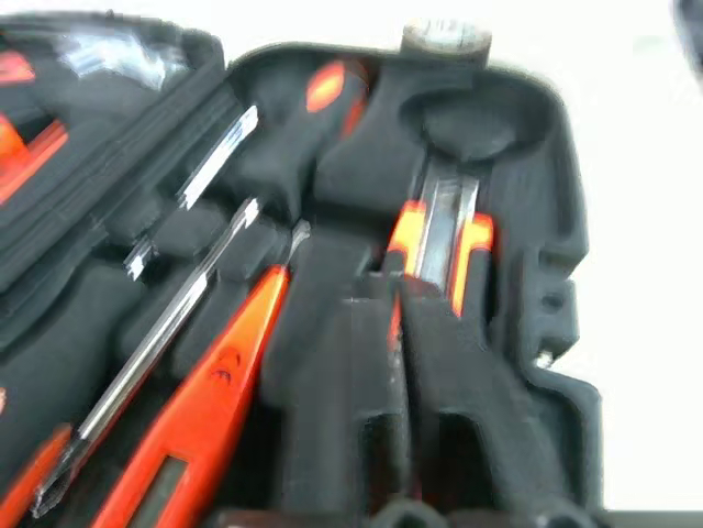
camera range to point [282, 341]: 10.4 cm.
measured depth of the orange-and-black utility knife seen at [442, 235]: 12.6 cm.
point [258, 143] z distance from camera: 16.0 cm.
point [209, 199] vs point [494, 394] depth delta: 8.6 cm.
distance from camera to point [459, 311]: 10.8 cm.
